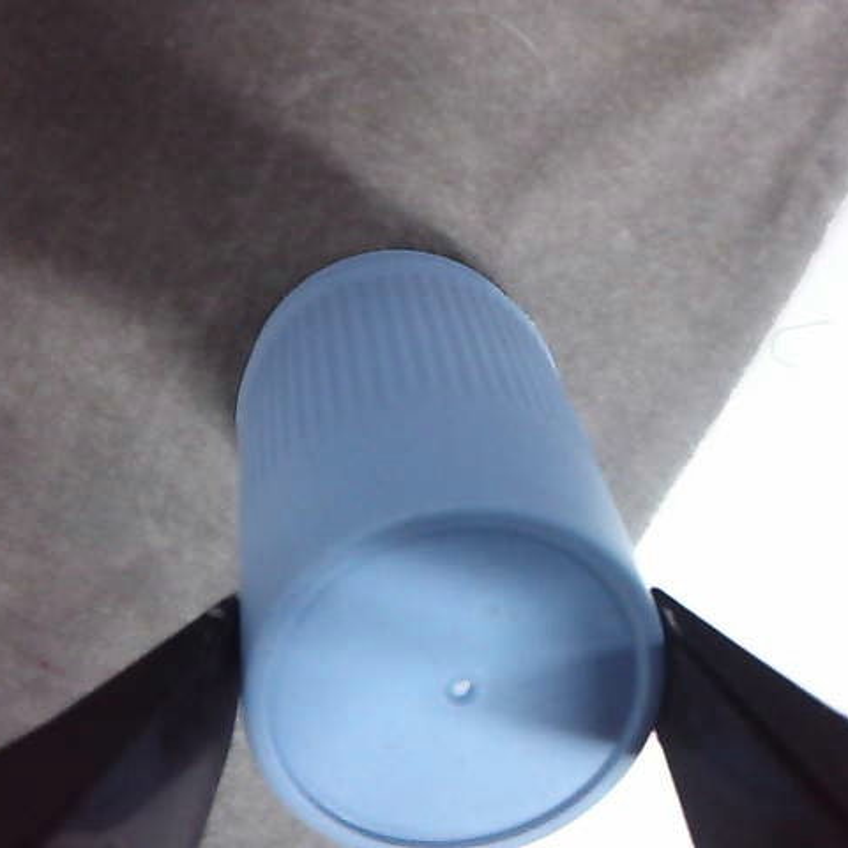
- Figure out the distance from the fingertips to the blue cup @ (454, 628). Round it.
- approx. 0.02 meters
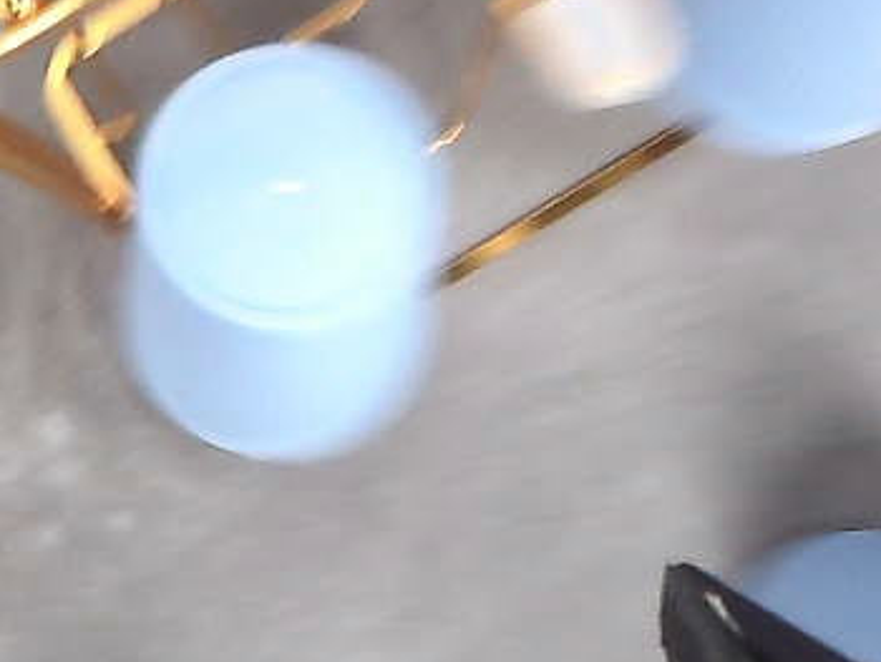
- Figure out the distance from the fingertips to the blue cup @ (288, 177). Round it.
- approx. 0.12 meters
